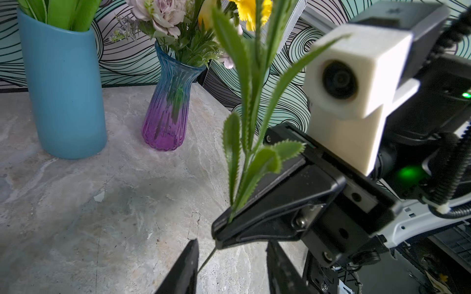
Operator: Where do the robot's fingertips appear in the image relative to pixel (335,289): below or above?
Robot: Above
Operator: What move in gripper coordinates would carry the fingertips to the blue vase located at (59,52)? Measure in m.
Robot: Left by 0.225 m, up by 0.098 m and forward by 0.183 m
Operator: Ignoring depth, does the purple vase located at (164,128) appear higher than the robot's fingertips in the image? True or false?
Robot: True
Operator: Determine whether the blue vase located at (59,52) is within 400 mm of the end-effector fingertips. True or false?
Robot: True
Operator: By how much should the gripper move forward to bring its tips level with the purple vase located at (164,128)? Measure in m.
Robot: 0.309 m
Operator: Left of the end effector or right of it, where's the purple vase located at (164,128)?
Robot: Left
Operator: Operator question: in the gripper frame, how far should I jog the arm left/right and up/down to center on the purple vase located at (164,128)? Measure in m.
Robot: Left by 0.161 m and down by 0.045 m
